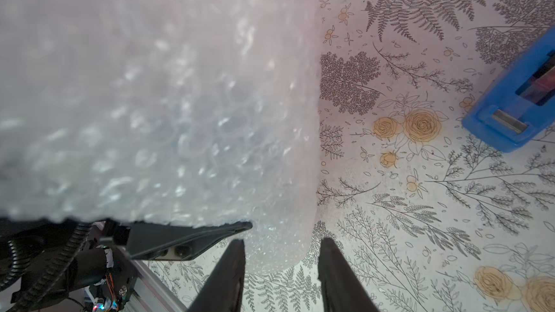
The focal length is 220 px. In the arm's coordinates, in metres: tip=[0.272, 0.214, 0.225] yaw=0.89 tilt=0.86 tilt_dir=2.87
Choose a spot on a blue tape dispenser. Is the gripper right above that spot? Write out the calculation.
Blue tape dispenser: pixel (519, 101)
Spot straight below the gripper: (349, 221)
Gap right in the image ≈ 0.175 m
Gap up in the image ≈ 0.110 m
Image right, in the arm's axes = (cos(yaw), sin(yaw)) = (cos(0.89), sin(0.89)) = (0.629, 0.777)
Image up, in the arm's axes = (-sin(yaw), cos(yaw)) = (-0.777, 0.629)
Move = gap right * image right + gap up * image up = 0.175 * (0.629, 0.777) + 0.110 * (-0.777, 0.629) = (0.025, 0.205) m
Target = tip + move = (0.272, 0.214) + (0.025, 0.205) = (0.297, 0.419) m
Distance to move = sqrt(0.025^2 + 0.205^2) = 0.207 m
Lined up (within 0.02 m)? 0.207 >= 0.02, so no
